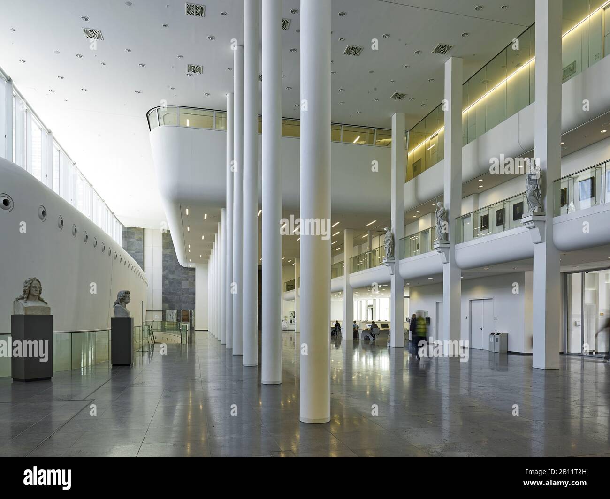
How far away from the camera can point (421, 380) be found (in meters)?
11.5

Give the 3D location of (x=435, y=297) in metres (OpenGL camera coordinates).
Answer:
(7.71, -2.81, -28.81)

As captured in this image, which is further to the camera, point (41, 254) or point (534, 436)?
point (41, 254)

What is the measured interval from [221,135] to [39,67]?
27.6 ft

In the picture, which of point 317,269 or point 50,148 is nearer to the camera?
point 317,269

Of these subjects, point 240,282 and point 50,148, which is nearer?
point 240,282

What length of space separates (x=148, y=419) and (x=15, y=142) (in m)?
20.9

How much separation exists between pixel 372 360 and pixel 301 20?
1201 cm

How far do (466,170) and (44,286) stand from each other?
1769 cm

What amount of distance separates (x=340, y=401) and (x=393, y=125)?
2056cm

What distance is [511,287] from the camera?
72.3ft

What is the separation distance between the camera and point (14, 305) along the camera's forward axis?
1166 centimetres

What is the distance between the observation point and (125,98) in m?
24.3

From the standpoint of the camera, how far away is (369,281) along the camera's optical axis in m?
29.5

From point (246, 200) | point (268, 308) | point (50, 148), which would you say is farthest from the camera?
point (50, 148)

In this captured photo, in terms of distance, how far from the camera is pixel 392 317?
2508 cm

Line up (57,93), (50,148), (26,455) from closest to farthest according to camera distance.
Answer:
1. (26,455)
2. (57,93)
3. (50,148)

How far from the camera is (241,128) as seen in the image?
1872 cm

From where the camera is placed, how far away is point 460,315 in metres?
19.5

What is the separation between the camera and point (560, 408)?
802 centimetres

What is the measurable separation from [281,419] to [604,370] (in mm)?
11585

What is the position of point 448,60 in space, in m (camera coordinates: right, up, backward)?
(6.15, 8.11, -20.97)

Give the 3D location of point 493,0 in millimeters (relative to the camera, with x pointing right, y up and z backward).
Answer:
(6584, 8694, -17031)
